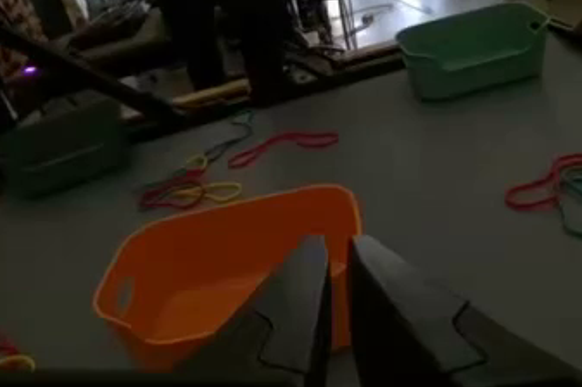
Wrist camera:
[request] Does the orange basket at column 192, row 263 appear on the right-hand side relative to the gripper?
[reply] Nope.
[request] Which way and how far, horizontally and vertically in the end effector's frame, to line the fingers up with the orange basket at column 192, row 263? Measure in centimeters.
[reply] Left: 7.9 centimeters, down: 14.8 centimeters.
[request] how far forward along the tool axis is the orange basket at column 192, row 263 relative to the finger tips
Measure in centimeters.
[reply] Approximately 24.7 centimeters.
